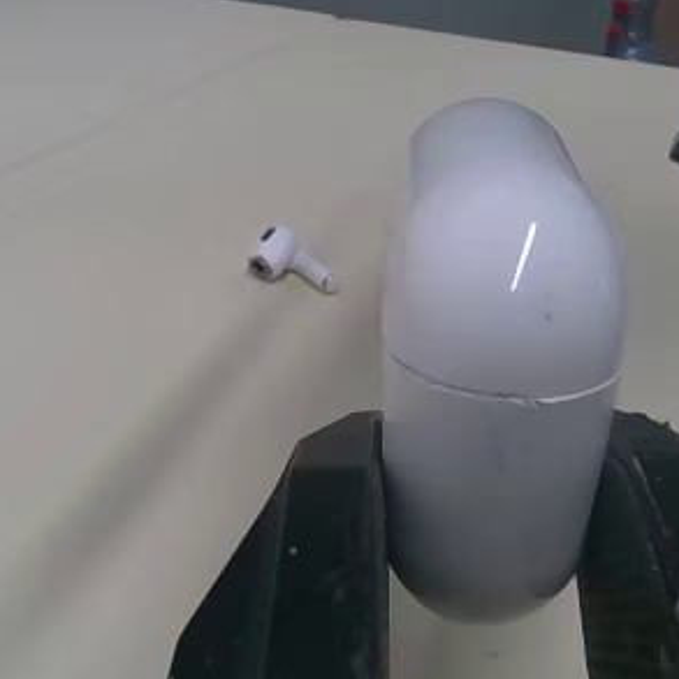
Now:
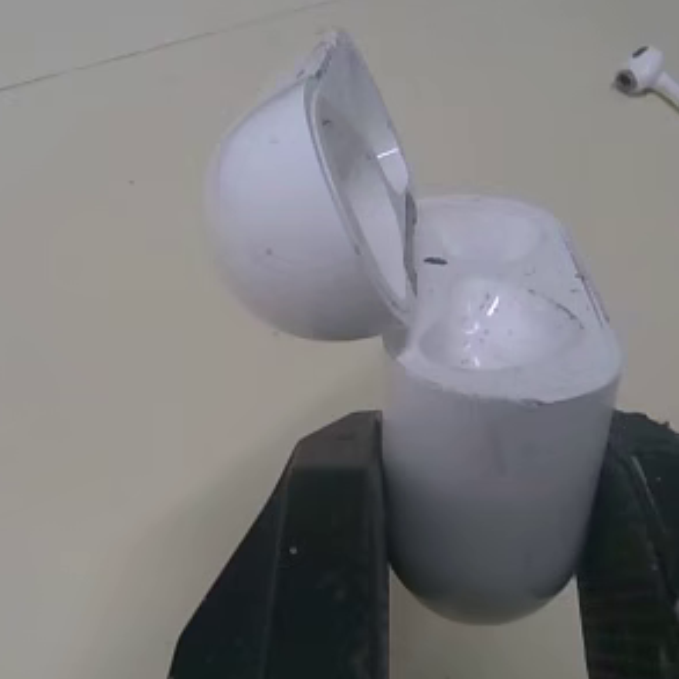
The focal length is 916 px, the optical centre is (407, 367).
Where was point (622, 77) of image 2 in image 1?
[255, 264]
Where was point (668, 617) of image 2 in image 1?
on the gripper
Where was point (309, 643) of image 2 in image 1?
on the gripper
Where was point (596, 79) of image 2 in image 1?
[227, 267]
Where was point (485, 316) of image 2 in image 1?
moved
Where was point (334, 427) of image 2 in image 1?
on the gripper
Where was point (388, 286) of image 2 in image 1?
moved
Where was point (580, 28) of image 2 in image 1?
[203, 201]
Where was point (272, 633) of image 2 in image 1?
on the gripper
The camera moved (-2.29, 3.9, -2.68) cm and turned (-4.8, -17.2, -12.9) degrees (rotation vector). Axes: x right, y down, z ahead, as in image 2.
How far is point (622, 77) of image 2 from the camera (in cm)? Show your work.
Match in image 1: (255, 264)
Lens distortion: small
Without the rotation = (255, 264) rotated by (4.8, 17.2, 12.9) degrees = (566, 185)
Shift in y = 185 - 77 = 108 px
Pixels from centre = 185 - 367 = -182 px
Depth = (focal length * move down - pixels from centre * move ahead) / shift = (916 * 3.9 - (-182) * (-2.68)) / 108 = (3572.4 - 487.76) / 108 = 3084.64 / 108 = 28.6 cm
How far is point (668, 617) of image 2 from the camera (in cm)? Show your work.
Match in image 1: it moves with the camera, so can't triangulate
Estimated depth ~ 6.4 cm
